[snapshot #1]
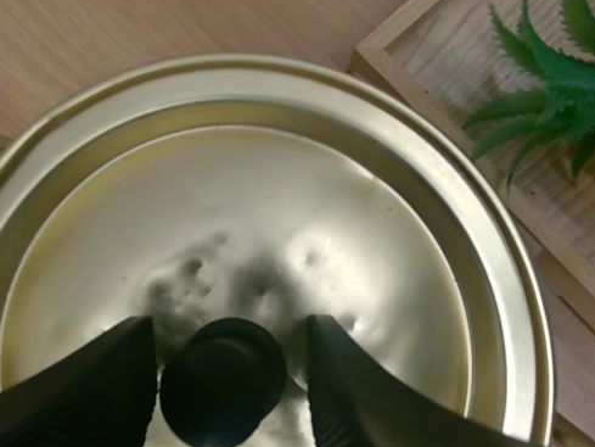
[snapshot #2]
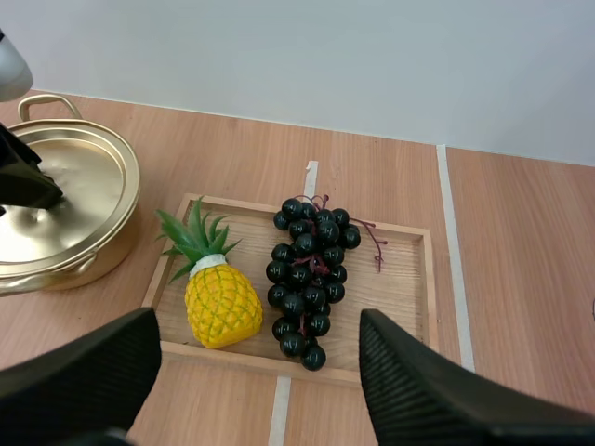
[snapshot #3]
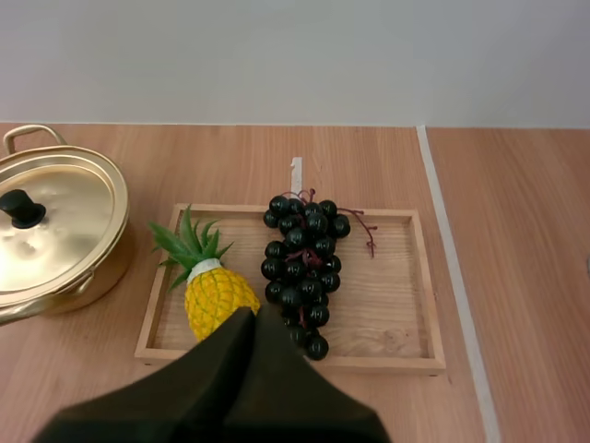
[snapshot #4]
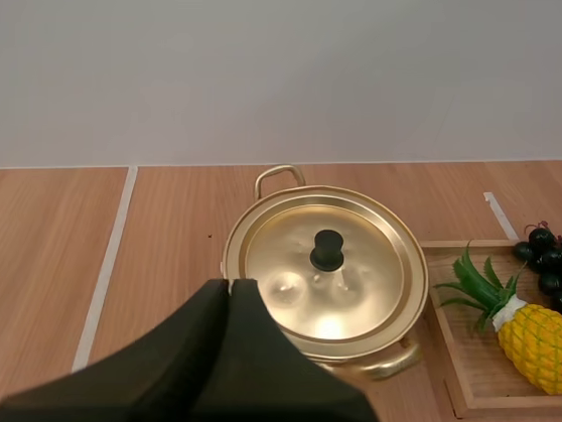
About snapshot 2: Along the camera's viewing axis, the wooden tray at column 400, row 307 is 345mm out.
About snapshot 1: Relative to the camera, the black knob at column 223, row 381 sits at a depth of 109mm.
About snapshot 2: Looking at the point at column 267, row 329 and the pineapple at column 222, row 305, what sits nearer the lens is the pineapple at column 222, row 305.
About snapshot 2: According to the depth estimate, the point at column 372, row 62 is 386mm from the camera.
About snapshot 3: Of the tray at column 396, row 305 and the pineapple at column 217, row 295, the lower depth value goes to the pineapple.
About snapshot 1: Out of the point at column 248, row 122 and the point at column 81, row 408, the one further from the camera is the point at column 248, row 122.
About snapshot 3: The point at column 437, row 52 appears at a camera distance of 387mm.
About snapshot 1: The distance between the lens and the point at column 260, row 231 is 137mm.
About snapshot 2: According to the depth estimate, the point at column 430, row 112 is 432mm from the camera.
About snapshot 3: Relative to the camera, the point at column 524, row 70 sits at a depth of 403mm.
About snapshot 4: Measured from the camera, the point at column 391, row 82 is 432mm away.
